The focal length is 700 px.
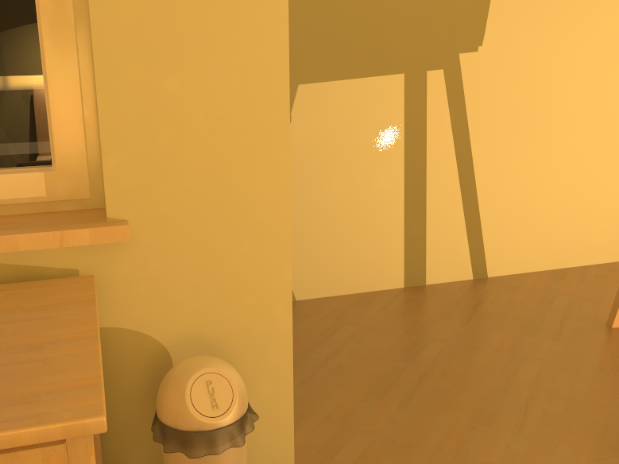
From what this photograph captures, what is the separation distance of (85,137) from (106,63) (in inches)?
9.0

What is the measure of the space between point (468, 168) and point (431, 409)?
1.49 m

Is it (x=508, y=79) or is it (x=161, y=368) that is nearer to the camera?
(x=161, y=368)

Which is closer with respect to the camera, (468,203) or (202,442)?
(202,442)

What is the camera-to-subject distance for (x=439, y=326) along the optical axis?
10.3 feet

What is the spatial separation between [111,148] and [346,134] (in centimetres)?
180

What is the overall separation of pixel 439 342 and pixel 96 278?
1.70 meters

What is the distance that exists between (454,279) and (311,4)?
1.58 metres

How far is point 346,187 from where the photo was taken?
11.1 ft

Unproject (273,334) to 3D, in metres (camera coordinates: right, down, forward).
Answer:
(-0.10, 0.27, 1.90)

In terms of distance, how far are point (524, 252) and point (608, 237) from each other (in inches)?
20.9

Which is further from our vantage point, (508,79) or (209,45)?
(508,79)

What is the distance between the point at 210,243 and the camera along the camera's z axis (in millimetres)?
1778

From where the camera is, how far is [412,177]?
11.4 ft

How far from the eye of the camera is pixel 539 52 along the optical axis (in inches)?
138

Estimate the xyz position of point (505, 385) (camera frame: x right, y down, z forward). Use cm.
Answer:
(73, 57, 263)

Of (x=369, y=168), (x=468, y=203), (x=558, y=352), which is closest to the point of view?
(x=558, y=352)

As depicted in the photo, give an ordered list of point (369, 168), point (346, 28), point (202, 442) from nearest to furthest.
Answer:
1. point (202, 442)
2. point (346, 28)
3. point (369, 168)

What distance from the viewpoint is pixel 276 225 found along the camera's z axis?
182 cm

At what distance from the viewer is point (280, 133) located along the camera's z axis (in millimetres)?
1758

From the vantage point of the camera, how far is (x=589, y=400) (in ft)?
8.30

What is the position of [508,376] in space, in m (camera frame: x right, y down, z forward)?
(0.76, 0.55, 2.70)

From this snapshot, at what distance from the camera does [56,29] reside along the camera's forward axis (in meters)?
1.65
